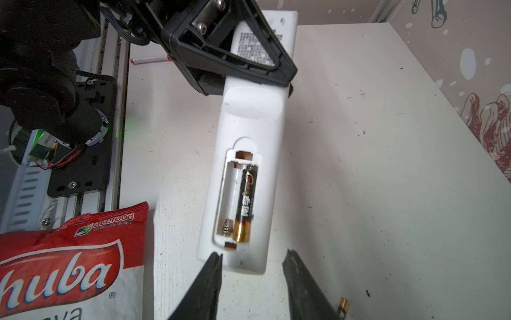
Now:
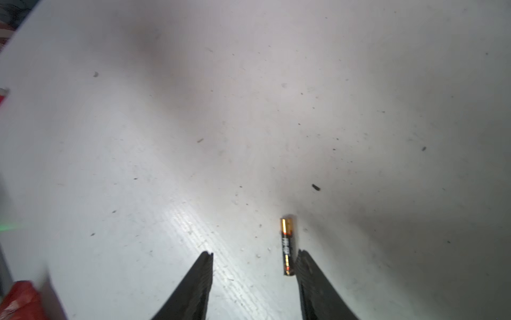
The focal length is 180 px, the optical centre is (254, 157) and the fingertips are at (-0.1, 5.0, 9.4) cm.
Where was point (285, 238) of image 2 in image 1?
[342, 312]
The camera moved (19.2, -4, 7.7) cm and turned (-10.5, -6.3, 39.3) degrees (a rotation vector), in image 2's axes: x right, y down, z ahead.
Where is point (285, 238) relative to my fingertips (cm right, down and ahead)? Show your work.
In image 1: (342, 312)
Lens distortion: small
Without the rotation = (342, 312) rotated by (10.5, 6.3, -39.3) degrees = (426, 183)
Parallax in x = 426 - 285 = 141 px
Pixels from centre = 426 - 254 = 172 px
Depth = (focal length * move right - pixels from centre * move ahead) / parallax = (180 * 19.2 - 172 * 7.7) / 141 = (3456 - 1324.4) / 141 = 2131.6 / 141 = 15.1 cm
Right of the camera: about 2.6 cm
Down from the camera: about 6.4 cm
Offset = (right, down, depth) - fingertips = (2.6, 6.4, 15.1) - (-0.1, 5.0, 9.4) = (2.7, 1.4, 5.7) cm
Would the fingertips close on that exact spot? no
